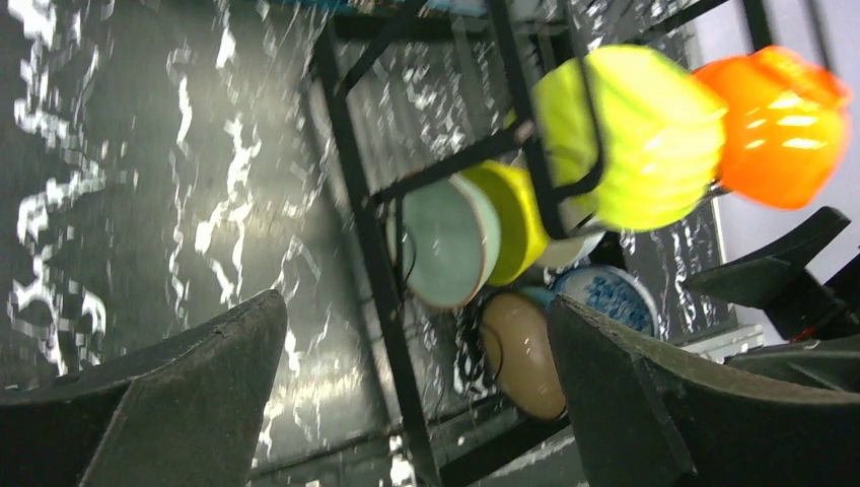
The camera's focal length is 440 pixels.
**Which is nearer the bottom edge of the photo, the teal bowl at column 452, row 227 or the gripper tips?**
the gripper tips

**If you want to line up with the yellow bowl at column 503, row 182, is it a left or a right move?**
right

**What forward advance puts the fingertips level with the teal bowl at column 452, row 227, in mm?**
162 millimetres

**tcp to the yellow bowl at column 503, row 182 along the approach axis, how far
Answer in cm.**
19.6 centimetres

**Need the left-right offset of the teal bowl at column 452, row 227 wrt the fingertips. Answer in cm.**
right: 2.7 centimetres

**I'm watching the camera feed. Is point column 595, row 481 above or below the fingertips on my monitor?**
below

